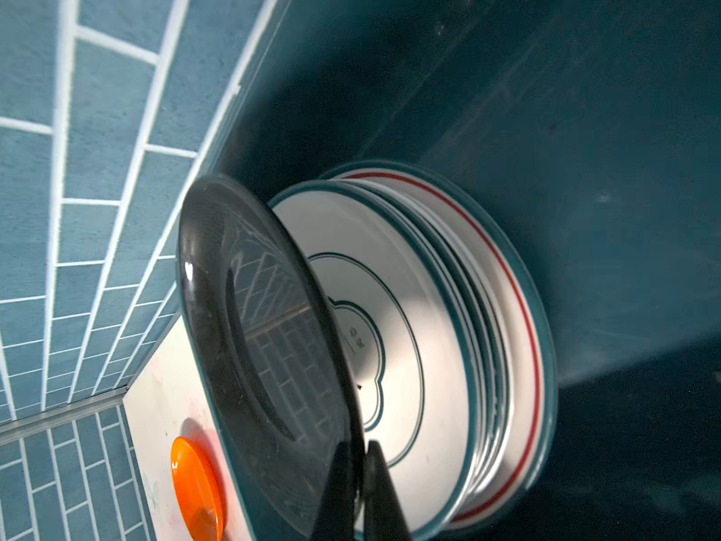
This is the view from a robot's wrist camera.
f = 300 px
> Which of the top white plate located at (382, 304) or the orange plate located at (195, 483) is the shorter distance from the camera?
The top white plate
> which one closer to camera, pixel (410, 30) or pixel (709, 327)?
Pixel (709, 327)
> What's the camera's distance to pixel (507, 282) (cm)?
12.5 cm
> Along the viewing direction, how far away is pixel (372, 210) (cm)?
13.3 cm
